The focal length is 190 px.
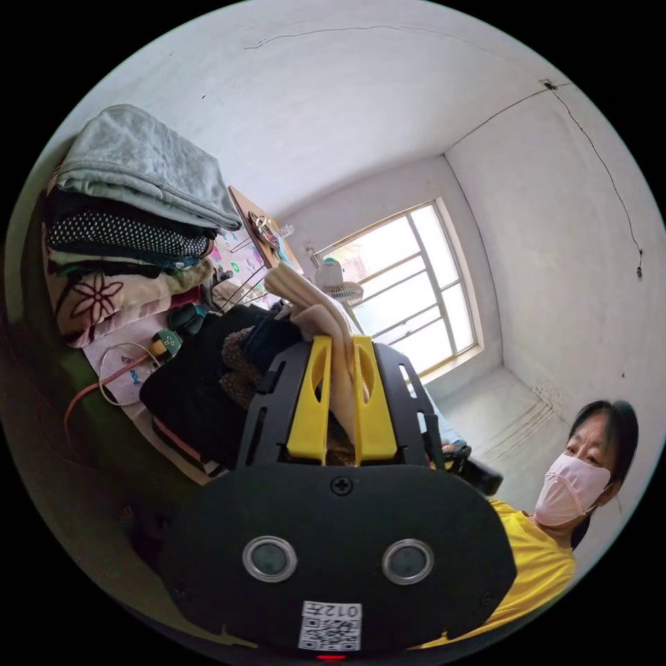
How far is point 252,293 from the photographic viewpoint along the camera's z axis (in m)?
0.937

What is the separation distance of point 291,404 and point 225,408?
0.693 feet

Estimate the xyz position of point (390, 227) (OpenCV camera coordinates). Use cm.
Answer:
(75.7, -156.3, 240.8)

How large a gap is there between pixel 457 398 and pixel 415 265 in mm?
2468

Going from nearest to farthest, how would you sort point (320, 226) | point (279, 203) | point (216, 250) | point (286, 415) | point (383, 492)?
1. point (383, 492)
2. point (286, 415)
3. point (216, 250)
4. point (279, 203)
5. point (320, 226)

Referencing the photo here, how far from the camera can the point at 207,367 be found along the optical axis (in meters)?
0.250

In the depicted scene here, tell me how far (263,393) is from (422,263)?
10.025 feet

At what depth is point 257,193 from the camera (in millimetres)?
1246

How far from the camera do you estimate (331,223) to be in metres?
2.272

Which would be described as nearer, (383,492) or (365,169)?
(383,492)

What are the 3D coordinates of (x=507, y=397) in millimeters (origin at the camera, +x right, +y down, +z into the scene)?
(2937, 991, 2470)

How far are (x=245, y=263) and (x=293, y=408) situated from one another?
1638 mm

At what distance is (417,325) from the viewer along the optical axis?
2.937 meters

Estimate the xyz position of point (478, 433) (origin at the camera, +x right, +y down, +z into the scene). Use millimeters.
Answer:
(2235, 1474, 2358)

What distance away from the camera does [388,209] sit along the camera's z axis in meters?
2.192

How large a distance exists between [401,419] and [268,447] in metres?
0.052

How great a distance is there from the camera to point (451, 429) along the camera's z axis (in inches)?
81.02

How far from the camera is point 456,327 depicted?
296.1cm

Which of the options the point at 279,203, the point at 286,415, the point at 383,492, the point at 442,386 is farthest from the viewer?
the point at 442,386

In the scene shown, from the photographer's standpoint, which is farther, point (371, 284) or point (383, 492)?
point (371, 284)

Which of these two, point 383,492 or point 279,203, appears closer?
point 383,492

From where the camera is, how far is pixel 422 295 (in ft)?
9.083

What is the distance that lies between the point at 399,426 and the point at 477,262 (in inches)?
131.73
